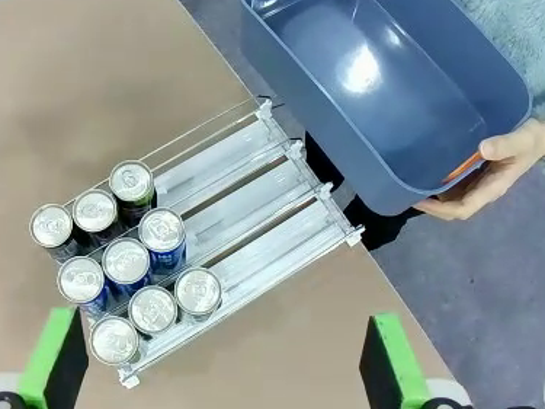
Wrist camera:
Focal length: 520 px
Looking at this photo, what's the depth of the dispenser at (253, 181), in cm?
about 74.9cm
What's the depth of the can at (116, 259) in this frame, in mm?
about 558mm
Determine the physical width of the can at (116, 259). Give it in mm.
about 51mm
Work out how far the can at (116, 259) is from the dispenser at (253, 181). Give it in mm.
about 264mm
